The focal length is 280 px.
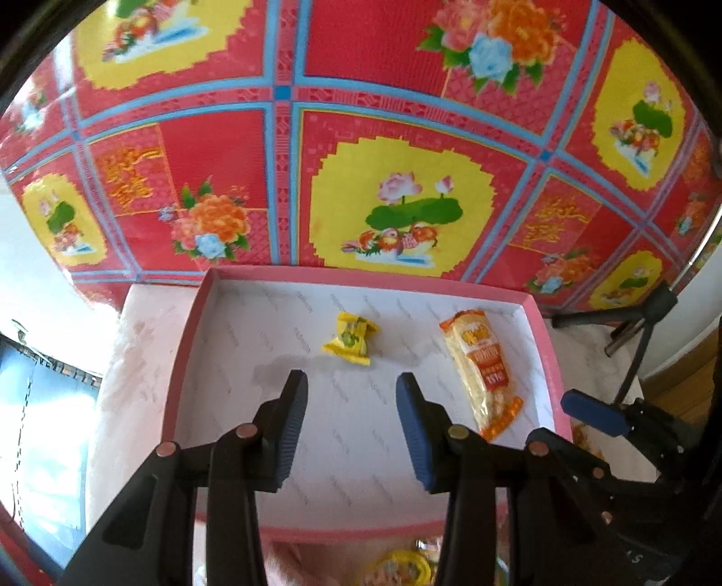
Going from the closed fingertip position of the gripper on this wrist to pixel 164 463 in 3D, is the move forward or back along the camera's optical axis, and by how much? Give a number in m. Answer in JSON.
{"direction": "back", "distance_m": 0.075}

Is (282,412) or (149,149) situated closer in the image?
(282,412)

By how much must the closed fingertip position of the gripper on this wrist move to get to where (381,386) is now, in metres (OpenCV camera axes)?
(0.025, 0.027, 0.077)

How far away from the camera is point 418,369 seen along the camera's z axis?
0.712 feet

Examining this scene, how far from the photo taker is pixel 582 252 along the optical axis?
0.628 feet

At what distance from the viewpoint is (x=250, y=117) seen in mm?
123

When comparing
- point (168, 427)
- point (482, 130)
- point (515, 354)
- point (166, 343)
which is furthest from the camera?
point (515, 354)

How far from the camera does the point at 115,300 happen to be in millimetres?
258

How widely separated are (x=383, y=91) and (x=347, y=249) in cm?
12.1

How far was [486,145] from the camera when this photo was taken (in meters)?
0.132

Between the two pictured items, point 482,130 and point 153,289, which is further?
point 153,289

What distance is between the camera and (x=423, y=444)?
72 millimetres

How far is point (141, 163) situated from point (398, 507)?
303mm

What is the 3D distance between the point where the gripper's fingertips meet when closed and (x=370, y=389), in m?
0.082

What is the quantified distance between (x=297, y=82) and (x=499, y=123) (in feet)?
0.380

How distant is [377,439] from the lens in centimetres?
18.4

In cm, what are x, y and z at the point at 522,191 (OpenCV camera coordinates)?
(12.1, -8.1, 15.4)

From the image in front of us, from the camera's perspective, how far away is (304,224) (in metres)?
0.191

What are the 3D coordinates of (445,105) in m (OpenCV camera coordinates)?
(0.053, -0.111, 0.116)

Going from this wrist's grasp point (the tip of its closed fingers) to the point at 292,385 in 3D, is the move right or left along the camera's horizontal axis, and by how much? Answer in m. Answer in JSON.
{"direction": "left", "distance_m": 0.022}

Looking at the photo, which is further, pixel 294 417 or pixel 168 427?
pixel 168 427

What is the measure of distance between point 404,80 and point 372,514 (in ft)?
0.868

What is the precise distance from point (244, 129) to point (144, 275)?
0.195 meters

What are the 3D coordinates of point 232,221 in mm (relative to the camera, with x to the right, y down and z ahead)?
(-87, -64, 185)

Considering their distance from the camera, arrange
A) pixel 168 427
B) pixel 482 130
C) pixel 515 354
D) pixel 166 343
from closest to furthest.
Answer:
pixel 482 130
pixel 168 427
pixel 166 343
pixel 515 354

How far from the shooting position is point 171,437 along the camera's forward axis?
15.0 centimetres

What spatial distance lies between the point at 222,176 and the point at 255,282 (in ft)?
0.322
